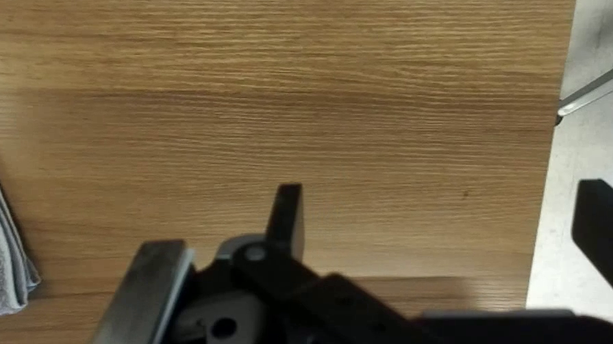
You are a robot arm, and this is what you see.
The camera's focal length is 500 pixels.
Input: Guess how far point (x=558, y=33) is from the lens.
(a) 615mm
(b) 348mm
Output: (b)
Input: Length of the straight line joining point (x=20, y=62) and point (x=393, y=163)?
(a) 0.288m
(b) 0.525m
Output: (a)
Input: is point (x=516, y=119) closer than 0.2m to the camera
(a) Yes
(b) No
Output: (b)
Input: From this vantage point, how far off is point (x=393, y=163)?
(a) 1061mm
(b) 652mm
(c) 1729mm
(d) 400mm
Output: (d)
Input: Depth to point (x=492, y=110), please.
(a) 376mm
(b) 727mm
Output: (a)
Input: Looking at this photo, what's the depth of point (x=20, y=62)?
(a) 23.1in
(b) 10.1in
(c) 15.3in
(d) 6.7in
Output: (c)
